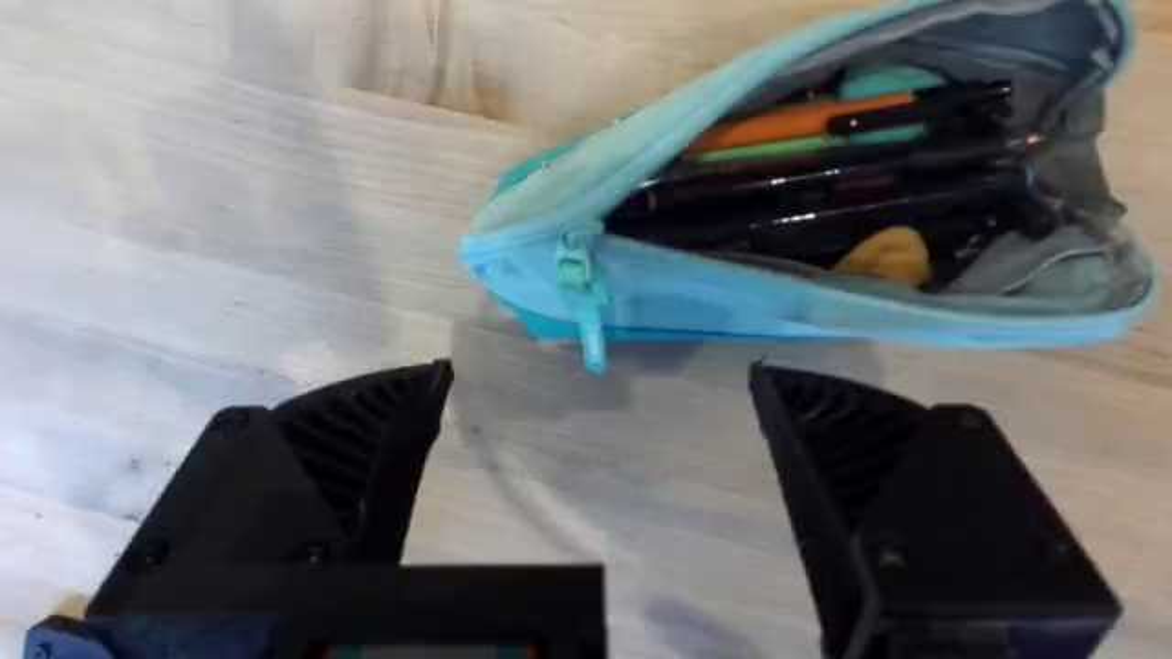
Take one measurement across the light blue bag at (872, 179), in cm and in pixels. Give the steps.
True size ≈ 21.6 cm
Edges: (492, 200), (1099, 167)
Size in the image = √((1099 − 492)² + (200 − 167)²) = 608 px
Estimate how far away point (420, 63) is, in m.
0.296
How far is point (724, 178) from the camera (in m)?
0.249
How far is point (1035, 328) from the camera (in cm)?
19.8
